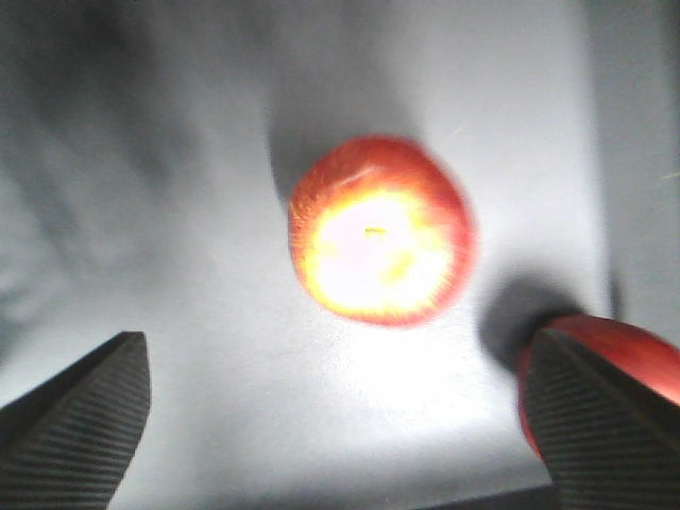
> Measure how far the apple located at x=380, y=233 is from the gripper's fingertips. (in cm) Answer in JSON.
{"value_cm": 6.6}
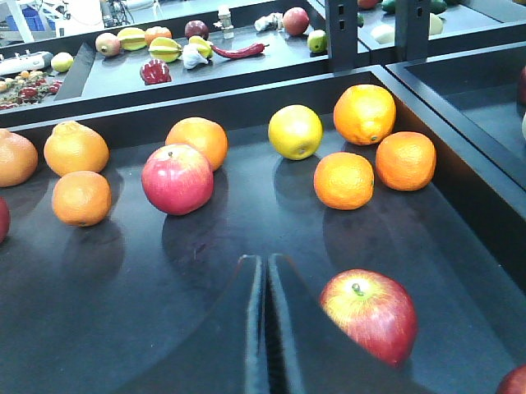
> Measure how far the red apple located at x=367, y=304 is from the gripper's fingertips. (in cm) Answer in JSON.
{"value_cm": 21.3}
